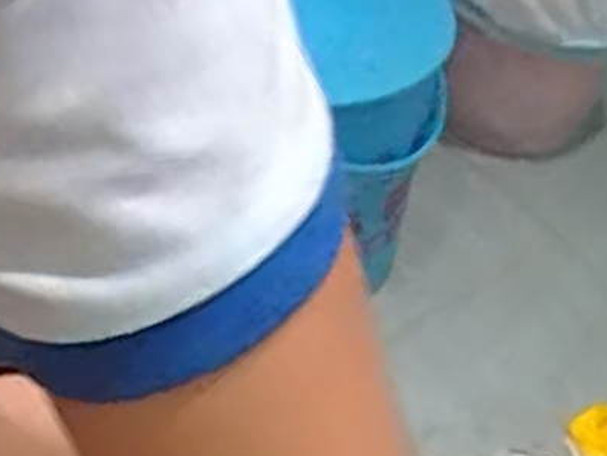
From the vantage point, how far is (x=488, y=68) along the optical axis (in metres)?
1.32

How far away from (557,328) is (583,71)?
0.906 ft

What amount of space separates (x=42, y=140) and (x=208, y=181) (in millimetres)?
31

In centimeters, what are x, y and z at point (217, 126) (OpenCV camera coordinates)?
(-1.6, -1.9, 22.1)

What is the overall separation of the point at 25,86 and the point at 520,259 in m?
1.03

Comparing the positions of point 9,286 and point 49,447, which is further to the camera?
point 49,447

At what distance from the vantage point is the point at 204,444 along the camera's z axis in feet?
0.84

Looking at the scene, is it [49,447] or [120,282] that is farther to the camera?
[49,447]

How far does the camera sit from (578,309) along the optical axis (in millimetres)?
1149

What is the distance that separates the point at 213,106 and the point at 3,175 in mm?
40

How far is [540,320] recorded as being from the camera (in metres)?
1.16

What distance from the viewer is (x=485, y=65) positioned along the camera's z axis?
1321mm

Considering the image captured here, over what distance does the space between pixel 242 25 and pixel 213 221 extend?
0.04m

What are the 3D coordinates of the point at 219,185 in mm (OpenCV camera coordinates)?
(-16, -8, 223)

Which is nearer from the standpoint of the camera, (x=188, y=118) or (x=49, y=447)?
(x=188, y=118)

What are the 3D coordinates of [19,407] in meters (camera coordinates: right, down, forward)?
(-0.100, 0.064, 0.417)

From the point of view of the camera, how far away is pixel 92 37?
0.21 metres

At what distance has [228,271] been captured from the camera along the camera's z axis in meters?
0.22

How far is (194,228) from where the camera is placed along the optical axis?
220 millimetres

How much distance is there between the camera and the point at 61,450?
405mm

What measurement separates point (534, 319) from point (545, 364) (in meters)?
0.05
